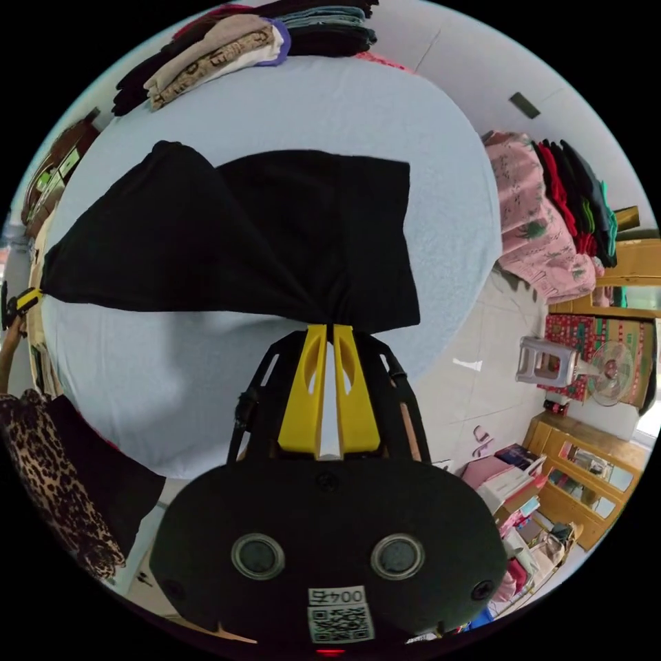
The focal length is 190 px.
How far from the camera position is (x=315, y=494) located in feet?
0.14

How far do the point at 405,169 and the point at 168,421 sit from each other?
1.753ft

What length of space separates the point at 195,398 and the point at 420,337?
32.0cm

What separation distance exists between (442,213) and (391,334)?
207mm

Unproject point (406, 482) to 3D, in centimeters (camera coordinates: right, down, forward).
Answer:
(2.1, 4.2, 4.3)

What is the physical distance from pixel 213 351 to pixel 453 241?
0.37 metres

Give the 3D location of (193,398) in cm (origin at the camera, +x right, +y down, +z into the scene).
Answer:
(-19.5, 8.7, 21.8)

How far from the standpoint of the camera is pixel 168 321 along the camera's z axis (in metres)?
0.20

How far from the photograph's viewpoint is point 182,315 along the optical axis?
0.20 meters

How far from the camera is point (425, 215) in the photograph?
0.747 feet

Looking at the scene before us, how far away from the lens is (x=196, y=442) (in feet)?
0.73

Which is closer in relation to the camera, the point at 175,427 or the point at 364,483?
the point at 364,483

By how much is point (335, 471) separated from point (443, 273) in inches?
10.87

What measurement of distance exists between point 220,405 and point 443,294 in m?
0.34

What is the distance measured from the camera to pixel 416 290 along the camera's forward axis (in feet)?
0.77

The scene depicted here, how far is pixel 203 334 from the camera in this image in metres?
0.21

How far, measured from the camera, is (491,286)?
118.2 centimetres

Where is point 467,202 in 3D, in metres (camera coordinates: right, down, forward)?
(0.232, -0.229, 0.232)

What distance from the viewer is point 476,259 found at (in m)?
0.24

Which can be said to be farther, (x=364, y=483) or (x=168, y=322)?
(x=168, y=322)
